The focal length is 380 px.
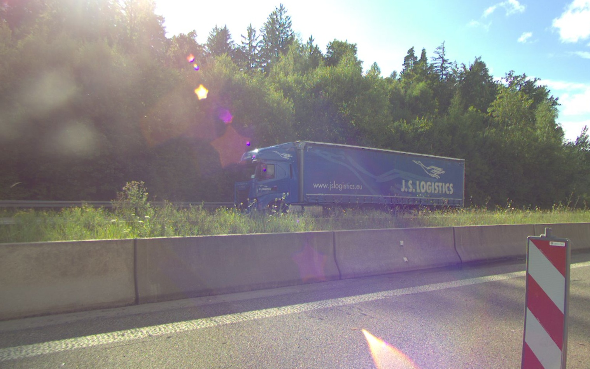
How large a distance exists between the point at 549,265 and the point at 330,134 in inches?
972

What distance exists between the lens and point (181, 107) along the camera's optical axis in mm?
27295

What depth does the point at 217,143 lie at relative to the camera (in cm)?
2861

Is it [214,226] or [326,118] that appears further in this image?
[326,118]

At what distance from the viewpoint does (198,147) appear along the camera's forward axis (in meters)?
28.0

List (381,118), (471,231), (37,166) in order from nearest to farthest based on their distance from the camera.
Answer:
1. (471,231)
2. (37,166)
3. (381,118)

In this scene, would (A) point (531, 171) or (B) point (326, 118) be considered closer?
(B) point (326, 118)

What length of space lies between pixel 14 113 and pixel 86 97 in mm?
3780

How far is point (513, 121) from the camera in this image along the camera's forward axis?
49.7m

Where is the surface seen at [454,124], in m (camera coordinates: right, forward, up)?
(18.61, 45.74, 6.69)

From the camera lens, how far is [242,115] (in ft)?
95.8

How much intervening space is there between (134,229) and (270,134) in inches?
990

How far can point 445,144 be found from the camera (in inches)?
1764

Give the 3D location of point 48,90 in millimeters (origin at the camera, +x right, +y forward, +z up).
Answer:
(-14166, 21686, 5191)

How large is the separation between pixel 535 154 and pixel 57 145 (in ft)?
176

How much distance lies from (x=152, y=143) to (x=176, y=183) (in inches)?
122

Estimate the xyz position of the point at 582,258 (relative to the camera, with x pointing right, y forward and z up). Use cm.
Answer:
(707, 962, -176)

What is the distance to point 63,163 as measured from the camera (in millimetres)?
22855

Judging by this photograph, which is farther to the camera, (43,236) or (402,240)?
(402,240)

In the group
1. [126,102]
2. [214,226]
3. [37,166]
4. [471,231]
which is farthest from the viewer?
[126,102]

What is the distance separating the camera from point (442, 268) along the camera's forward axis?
8.09 metres

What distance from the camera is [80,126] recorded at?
22.1 meters

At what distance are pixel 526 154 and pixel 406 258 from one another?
49438 millimetres
